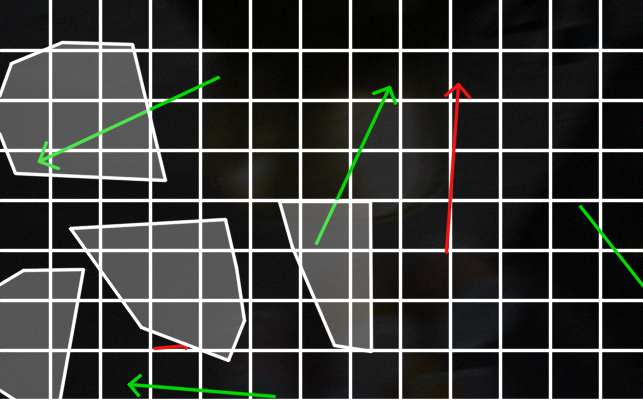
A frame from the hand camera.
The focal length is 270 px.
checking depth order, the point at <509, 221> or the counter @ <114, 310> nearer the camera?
The counter @ <114, 310>
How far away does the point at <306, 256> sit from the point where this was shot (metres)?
0.225 meters
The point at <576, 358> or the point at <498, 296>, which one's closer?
The point at <498, 296>
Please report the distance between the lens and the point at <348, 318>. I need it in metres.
0.184 meters
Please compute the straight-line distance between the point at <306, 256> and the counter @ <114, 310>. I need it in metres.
0.154 meters
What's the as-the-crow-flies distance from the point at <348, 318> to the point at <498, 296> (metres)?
0.118 meters
